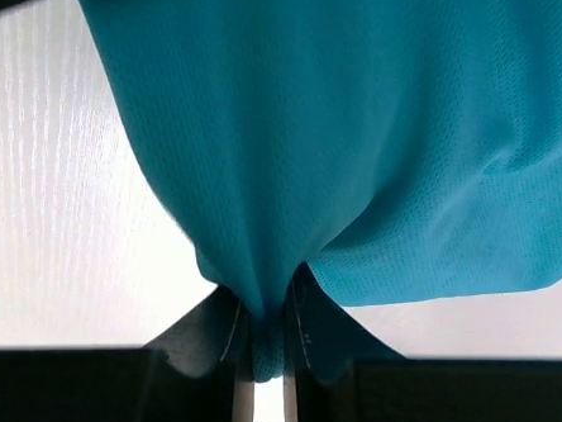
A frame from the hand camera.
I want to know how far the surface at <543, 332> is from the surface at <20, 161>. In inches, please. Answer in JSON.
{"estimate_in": 11.2}
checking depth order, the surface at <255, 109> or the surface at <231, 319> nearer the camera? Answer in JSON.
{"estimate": "surface at <231, 319>"}
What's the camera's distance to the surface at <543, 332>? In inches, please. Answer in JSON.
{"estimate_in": 11.2}
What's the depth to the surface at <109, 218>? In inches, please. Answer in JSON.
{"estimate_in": 8.6}
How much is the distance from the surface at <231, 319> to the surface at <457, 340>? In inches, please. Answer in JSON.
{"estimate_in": 9.2}
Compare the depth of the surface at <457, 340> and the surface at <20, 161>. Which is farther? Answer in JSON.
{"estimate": "surface at <457, 340>"}
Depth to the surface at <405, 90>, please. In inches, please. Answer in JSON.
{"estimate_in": 5.5}
